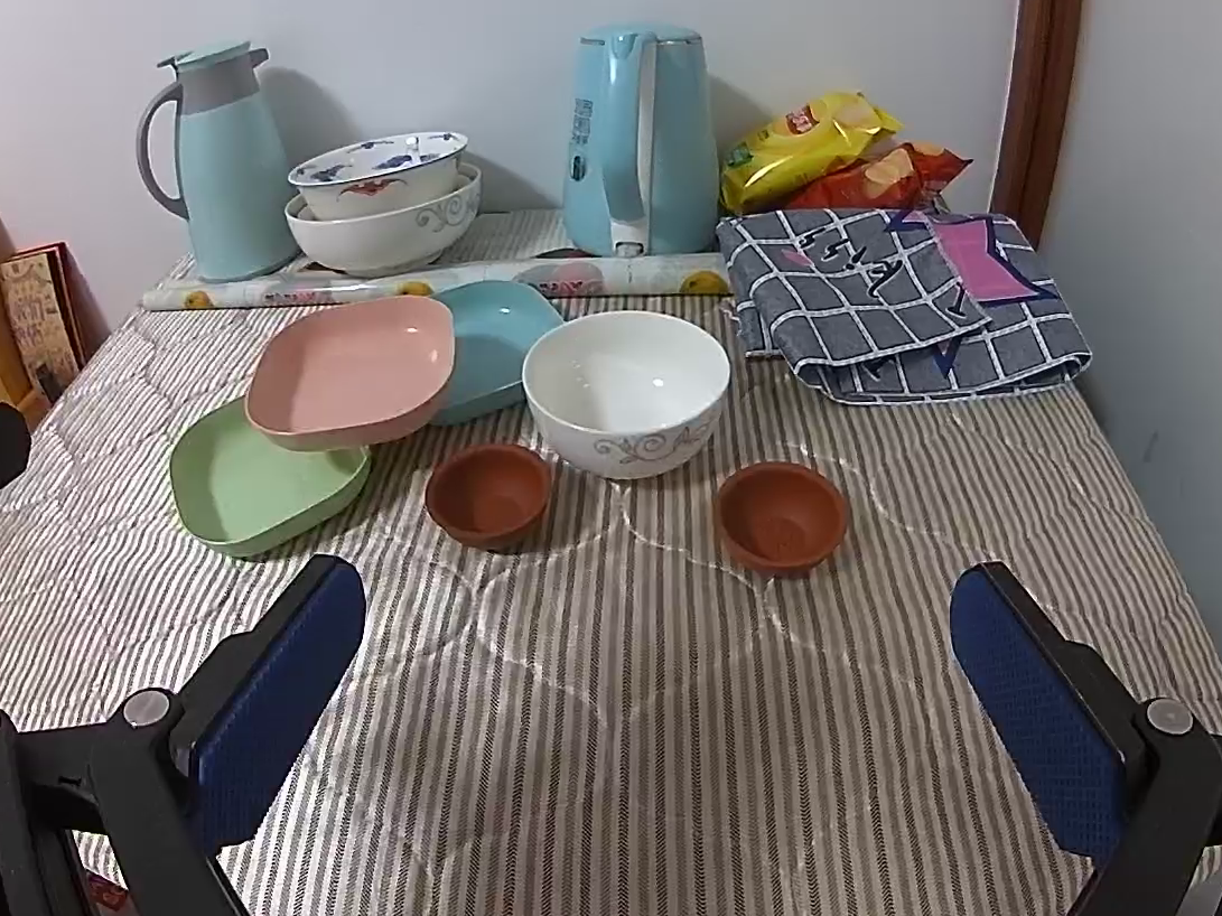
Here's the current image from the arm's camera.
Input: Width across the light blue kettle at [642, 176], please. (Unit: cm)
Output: 12.7
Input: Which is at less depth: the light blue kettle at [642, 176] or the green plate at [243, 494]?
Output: green plate
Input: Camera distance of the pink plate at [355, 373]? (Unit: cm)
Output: 45.0
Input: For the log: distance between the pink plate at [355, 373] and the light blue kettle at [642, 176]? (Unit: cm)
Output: 27.8
